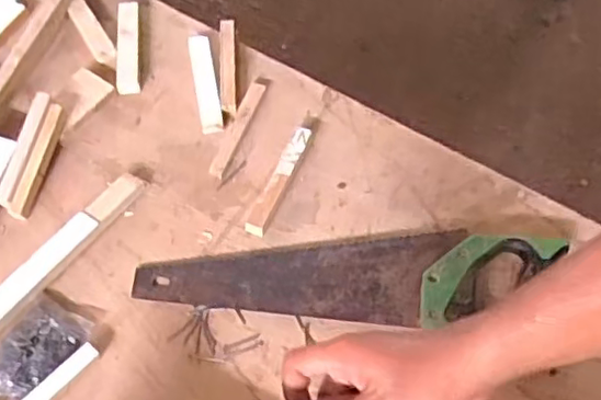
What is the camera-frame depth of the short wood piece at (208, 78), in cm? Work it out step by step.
Opposite edges: (196, 34), (214, 133)
True size parallel to the image plane ≈ 12.6 cm
Size in pixels = √((214 − 196)² + (133 − 34)²) = 101 px
Focal length ≈ 680 px
Distance from the camera = focal length × true size ÷ size in pixels = 680 × 12.6 ÷ 101 = 84.8 cm
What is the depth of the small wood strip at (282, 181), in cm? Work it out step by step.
Opposite edges: (309, 124), (249, 235)
True size parallel to the image plane ≈ 14.4 cm
Size in pixels = √((309 − 249)² + (235 − 124)²) = 126 px
Distance from the camera = focal length × true size ÷ size in pixels = 680 × 14.4 ÷ 126 = 77.7 cm
